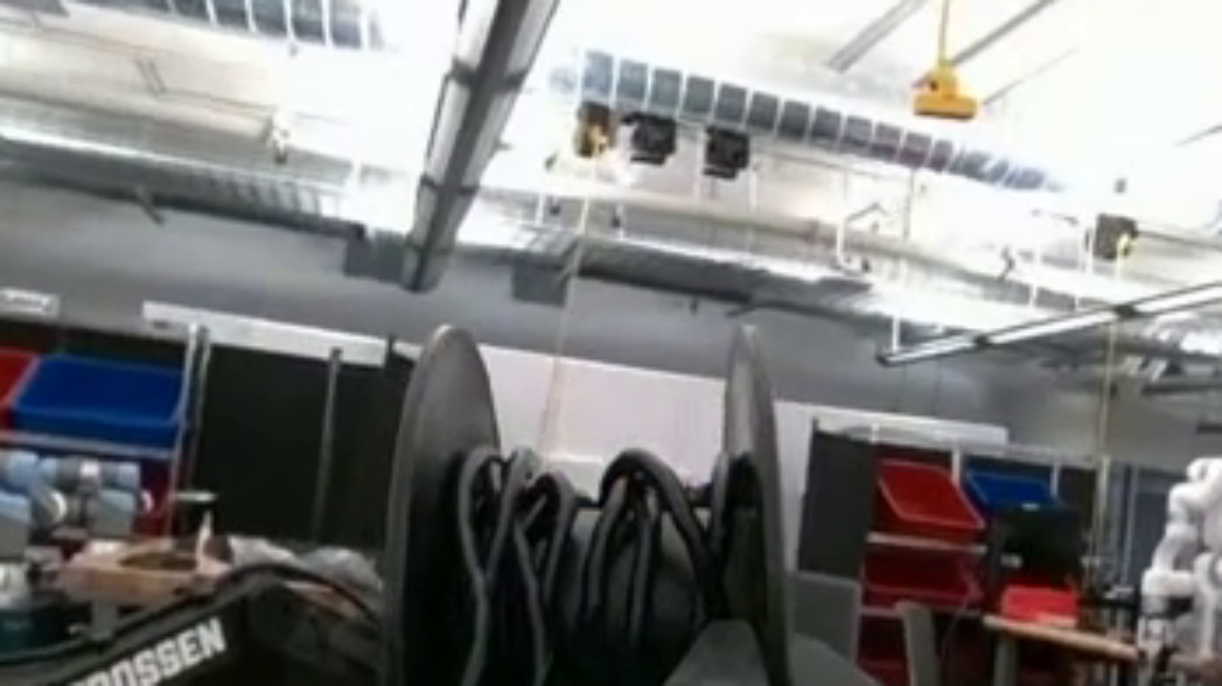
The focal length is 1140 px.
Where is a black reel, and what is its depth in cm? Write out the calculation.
Position in the image: (561, 586)
Edge pixels: (386, 614), (786, 614)
Span in pixels = 786 - 386 = 400 px
Actual span ≈ 4.1 cm
Distance from the camera = focal length × actual span / span in pixels = 1140 × 4.1 / 400 = 11.7 cm
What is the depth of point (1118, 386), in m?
5.687
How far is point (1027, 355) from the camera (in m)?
5.764
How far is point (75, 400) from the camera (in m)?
3.586
